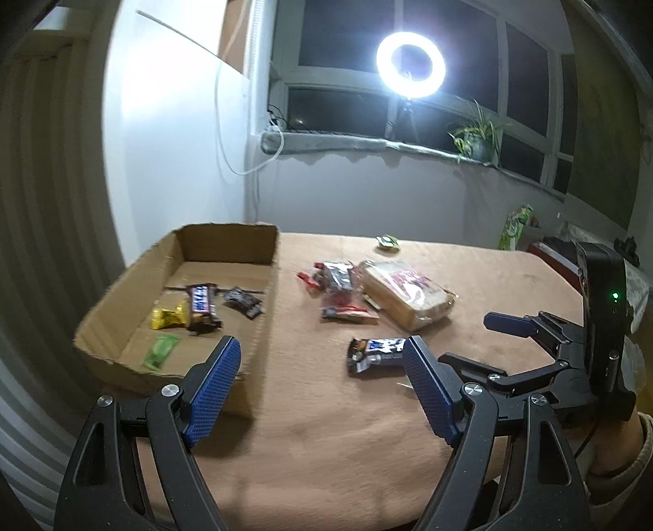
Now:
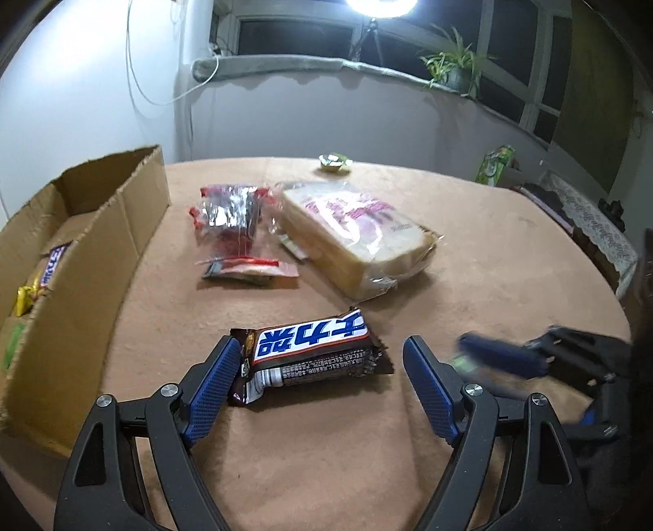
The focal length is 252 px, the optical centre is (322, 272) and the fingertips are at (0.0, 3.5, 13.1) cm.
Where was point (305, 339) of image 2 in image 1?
[391, 345]
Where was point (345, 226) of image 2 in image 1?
[404, 290]
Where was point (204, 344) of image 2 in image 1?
[332, 350]
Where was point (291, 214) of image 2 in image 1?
[371, 282]
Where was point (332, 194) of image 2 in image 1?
[394, 270]
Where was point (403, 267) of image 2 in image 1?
[435, 313]
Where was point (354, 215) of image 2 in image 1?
[408, 284]
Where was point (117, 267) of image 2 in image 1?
[261, 307]
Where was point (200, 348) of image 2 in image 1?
[329, 352]
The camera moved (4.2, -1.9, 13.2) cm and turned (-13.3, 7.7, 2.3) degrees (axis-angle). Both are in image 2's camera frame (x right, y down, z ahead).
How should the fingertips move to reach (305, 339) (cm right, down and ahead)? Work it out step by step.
Same point in image 1: (391, 345)
Lens distortion: too large to triangulate
Depth by eye ≈ 11.1 cm
Right of the camera = (x - centre x) * depth / focal length = (305 - 322) * 11.1 / 252 = -0.7 cm
Down from the camera = (y - centre y) * depth / focal length = (339 - 272) * 11.1 / 252 = 3.0 cm
Offset = (right, down, depth) - fingertips = (-0.7, 3.0, 11.1) - (0.0, 3.5, 13.1) = (-0.7, -0.5, -2.0) cm
Would closing now pinch that exact spot? yes
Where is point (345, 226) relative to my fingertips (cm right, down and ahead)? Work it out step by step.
Same point in image 1: (404, 290)
Lens distortion: too large to triangulate
Depth by eye ≈ 15.4 cm
Right of the camera = (x - centre x) * depth / focal length = (345 - 322) * 15.4 / 252 = 1.4 cm
Down from the camera = (y - centre y) * depth / focal length = (226 - 272) * 15.4 / 252 = -2.8 cm
Offset = (right, down, depth) - fingertips = (1.4, -2.8, 15.4) - (0.0, 3.5, 13.1) = (1.4, -6.3, 2.3) cm
Would closing now pinch that exact spot? no
